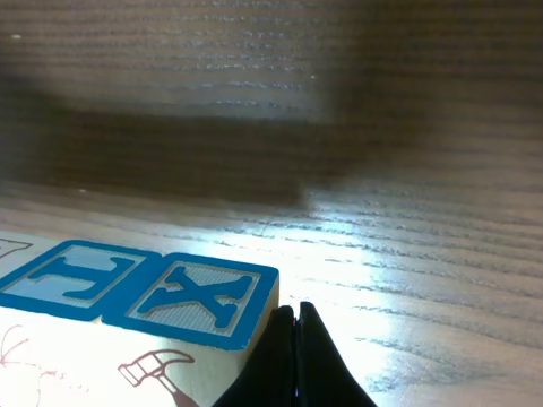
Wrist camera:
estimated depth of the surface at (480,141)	11 cm.
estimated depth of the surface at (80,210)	15 cm.
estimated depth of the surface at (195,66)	12 cm.
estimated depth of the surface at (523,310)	12 cm.
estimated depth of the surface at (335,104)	12 cm.
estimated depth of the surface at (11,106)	15 cm.
